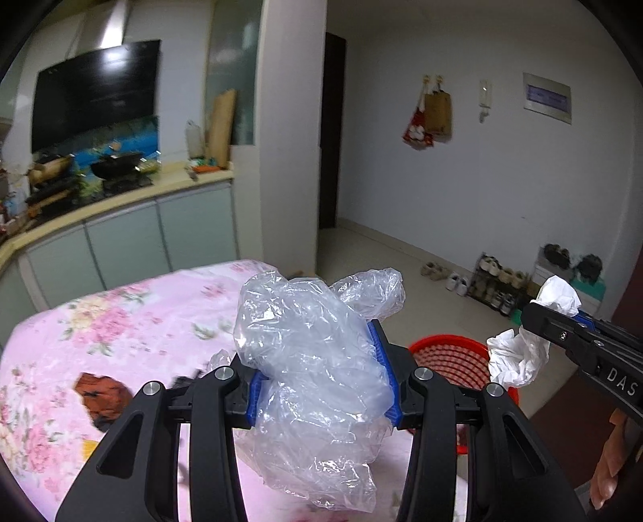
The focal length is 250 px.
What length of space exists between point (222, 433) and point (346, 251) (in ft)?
6.808

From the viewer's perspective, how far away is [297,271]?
127.8cm

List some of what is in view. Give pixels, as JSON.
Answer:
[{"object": "crumpled clear plastic bag", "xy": [318, 374]}, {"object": "brown scrap", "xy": [103, 398]}]

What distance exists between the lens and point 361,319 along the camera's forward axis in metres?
0.105

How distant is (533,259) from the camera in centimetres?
129.0

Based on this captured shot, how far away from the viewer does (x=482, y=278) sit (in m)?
1.485

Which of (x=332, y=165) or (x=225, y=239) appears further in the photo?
(x=332, y=165)

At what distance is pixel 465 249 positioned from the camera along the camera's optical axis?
5.630ft

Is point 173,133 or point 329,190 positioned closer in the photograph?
point 173,133

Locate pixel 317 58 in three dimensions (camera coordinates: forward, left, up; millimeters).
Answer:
(803, 17, 915)

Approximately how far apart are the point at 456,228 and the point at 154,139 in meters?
2.224

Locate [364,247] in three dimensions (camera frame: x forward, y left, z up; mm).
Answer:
(2189, -389, 171)

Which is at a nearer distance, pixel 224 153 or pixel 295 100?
pixel 295 100

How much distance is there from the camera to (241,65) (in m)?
0.789

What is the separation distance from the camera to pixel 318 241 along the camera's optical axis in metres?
2.243

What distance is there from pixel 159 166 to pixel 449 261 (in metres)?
2.243

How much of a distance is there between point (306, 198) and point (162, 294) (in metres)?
0.853

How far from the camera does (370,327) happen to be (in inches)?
4.20
